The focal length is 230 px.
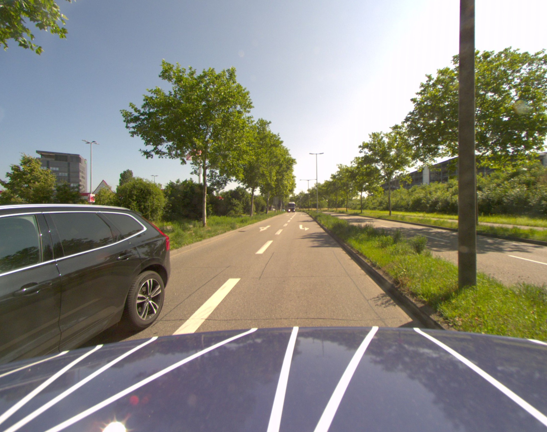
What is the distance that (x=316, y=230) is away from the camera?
54.6 ft

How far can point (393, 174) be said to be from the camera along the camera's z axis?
30.3m

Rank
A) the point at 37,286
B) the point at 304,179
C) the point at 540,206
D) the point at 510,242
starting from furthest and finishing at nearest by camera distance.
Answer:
the point at 304,179 > the point at 540,206 > the point at 510,242 > the point at 37,286

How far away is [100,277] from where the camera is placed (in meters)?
2.68

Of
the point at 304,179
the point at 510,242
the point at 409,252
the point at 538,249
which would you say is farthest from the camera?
the point at 304,179

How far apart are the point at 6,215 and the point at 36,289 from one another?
1431 centimetres

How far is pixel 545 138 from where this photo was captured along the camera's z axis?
36.4ft

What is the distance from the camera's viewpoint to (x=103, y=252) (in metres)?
2.89

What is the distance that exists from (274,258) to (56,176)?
23.8 metres

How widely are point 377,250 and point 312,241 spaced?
4.58 m

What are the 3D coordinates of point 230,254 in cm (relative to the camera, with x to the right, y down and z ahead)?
(-152, 143, 899)

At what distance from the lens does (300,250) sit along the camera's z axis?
363 inches

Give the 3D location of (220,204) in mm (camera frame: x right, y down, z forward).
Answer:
(-8047, -1925, 38157)

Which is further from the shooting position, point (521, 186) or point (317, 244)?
point (521, 186)

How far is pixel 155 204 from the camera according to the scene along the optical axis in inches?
792

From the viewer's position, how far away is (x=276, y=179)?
39.9 meters

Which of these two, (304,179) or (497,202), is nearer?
(497,202)

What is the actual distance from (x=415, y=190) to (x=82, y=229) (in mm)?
64565

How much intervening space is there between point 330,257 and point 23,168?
24.4 meters

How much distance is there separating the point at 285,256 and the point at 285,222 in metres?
17.8

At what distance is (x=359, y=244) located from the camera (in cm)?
788

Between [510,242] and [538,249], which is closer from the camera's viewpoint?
[538,249]

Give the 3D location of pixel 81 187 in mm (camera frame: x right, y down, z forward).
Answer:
(-11731, -1773, 15807)
